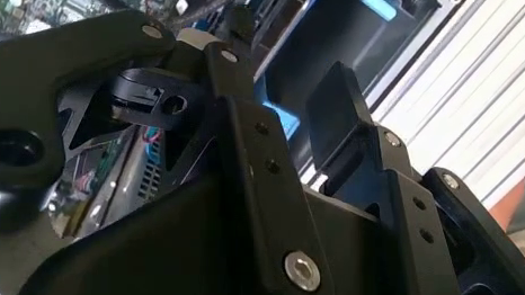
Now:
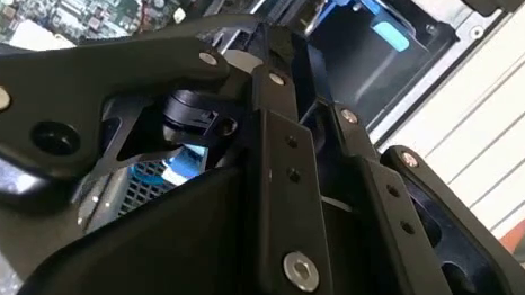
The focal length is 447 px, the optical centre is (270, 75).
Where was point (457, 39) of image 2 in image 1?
[439, 6]
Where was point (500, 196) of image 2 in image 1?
[495, 162]
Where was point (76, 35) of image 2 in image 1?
hidden
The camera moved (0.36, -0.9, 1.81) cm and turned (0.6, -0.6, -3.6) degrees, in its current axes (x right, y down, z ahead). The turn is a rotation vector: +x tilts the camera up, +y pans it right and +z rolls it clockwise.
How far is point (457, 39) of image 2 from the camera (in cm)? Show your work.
In image 1: (439, 6)
Lens distortion: small
Corrected for the turn = (439, 6) rotated by (-0.6, 0.6, 3.6) degrees = (448, 21)
Parallax in y = 21 - 39 = -18 px
Pixels from centre = 21 - 75 = -54 px
Depth = (focal length * move down - pixels from centre * move ahead) / parallax = (447 * (-0.9) - (-54) * 1.81) / (-18) = (-402.3 - (-97.74)) / (-18) = -304.56 / (-18) = 16.9 cm
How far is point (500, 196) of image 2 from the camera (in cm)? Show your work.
In image 1: (495, 162)
Lens distortion: small
Corrected for the turn = (495, 162) rotated by (-0.6, 0.6, 3.6) degrees = (495, 182)
Parallax in y = 182 - 196 = -14 px
Pixels from centre = 182 - 75 = 107 px
Depth = (focal length * move down - pixels from centre * move ahead) / parallax = (447 * (-0.9) - 107 * 1.81) / (-14) = (-402.3 - 193.67) / (-14) = -595.97 / (-14) = 42.6 cm
